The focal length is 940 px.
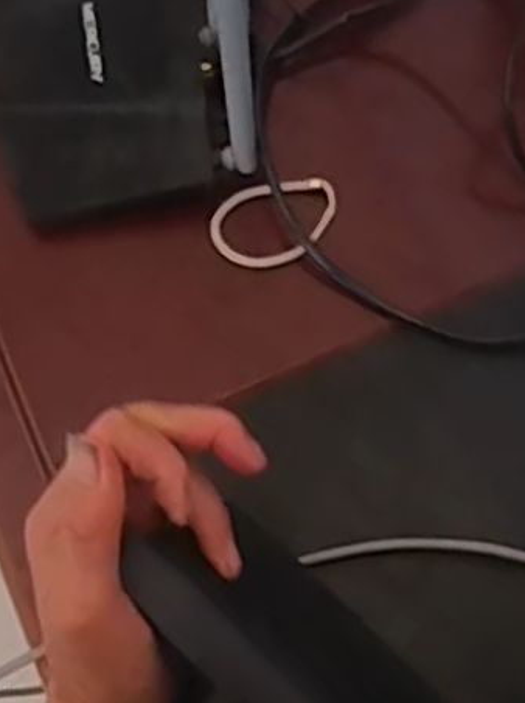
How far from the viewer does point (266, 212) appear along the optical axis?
1.624 feet

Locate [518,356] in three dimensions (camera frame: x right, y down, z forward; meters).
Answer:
(0.131, 0.003, 0.473)

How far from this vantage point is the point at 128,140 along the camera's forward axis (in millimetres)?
492

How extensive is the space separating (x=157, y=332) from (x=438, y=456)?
0.514 feet

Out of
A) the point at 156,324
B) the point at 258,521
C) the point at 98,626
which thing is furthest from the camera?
the point at 156,324

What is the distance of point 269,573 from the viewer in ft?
1.432

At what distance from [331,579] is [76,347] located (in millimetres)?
174

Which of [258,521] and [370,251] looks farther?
[370,251]

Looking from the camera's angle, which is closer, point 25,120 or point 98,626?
point 98,626

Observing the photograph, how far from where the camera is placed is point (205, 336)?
0.487 metres

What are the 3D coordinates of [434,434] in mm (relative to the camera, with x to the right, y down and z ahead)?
(85, 41, 461)

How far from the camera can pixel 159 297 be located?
1.611ft

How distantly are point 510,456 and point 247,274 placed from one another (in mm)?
164

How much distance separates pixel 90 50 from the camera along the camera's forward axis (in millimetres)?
503

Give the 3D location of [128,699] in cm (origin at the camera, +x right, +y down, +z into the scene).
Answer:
(-4.3, 11.2, 30.5)

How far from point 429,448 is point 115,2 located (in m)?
0.290

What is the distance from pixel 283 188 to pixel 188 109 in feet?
0.208

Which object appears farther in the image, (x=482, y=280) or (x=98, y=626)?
(x=482, y=280)

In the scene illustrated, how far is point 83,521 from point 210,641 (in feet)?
0.552

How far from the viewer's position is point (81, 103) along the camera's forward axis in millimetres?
498

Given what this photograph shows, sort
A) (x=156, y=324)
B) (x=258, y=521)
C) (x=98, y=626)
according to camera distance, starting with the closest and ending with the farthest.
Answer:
(x=98, y=626) < (x=258, y=521) < (x=156, y=324)

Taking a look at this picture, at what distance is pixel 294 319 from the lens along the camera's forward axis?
48.8 cm

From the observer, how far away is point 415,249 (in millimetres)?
506
